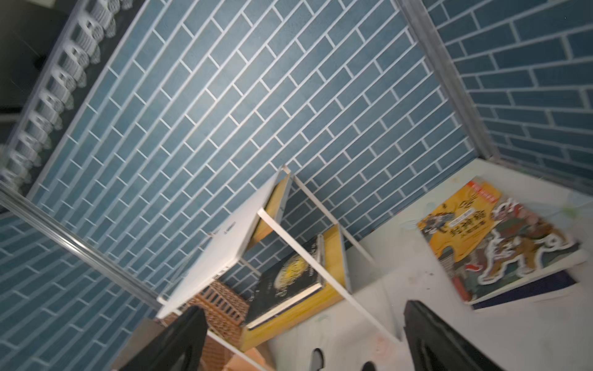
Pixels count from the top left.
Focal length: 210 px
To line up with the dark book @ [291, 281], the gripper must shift left.
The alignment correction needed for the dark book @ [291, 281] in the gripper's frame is 2 cm left and 29 cm down.
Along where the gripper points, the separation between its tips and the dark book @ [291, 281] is 27 cm.
